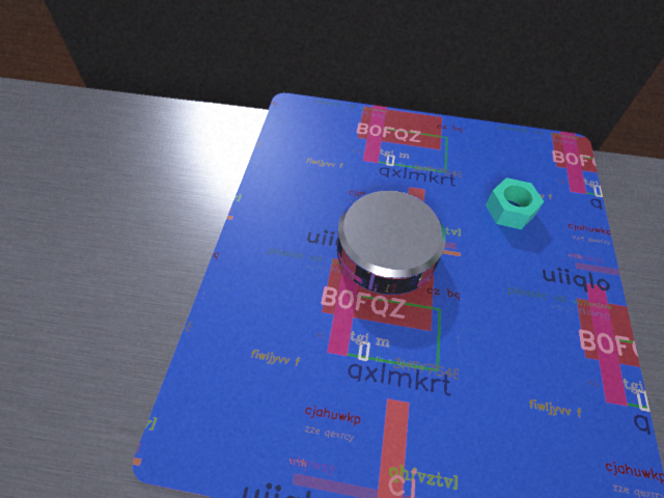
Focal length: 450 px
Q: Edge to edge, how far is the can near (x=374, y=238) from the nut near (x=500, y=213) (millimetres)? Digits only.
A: 63
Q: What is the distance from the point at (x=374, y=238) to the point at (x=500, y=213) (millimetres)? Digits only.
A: 126
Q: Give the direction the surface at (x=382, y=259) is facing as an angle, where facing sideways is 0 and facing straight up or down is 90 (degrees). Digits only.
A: 90
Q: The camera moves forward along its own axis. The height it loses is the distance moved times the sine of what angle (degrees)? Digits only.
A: 56
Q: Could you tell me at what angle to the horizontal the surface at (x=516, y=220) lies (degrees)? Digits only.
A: 90
